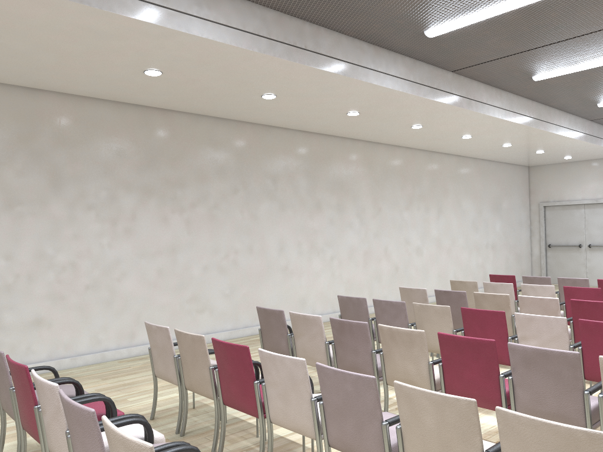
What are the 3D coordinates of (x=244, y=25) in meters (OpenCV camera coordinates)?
(-0.57, -2.01, 5.22)

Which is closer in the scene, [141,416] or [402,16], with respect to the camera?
[141,416]

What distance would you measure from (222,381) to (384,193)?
7.78 metres

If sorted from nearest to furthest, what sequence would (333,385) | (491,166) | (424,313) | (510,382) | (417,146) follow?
(333,385)
(510,382)
(424,313)
(417,146)
(491,166)

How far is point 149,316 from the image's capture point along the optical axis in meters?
7.40

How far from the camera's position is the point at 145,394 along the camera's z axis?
214 inches

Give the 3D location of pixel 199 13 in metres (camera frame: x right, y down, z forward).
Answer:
(-0.95, -1.99, 4.88)

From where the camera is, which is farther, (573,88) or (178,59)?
(573,88)

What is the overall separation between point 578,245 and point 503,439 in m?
14.3

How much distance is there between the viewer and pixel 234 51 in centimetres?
529

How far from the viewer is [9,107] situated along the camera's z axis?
6.27 meters

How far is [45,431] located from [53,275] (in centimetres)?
391

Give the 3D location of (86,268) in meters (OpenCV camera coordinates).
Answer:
(-2.81, 0.55, 6.83)

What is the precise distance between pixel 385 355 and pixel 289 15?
3693 millimetres

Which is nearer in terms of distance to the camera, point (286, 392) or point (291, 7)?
point (286, 392)

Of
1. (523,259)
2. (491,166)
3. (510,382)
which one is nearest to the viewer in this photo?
(510,382)

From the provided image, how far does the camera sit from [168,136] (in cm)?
767

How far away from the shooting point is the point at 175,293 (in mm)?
7677

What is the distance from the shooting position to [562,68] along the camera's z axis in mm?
7736

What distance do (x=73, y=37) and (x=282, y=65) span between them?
2124 mm

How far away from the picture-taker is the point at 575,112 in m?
10.7

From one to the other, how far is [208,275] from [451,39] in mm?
4788

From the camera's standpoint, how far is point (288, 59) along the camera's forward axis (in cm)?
561
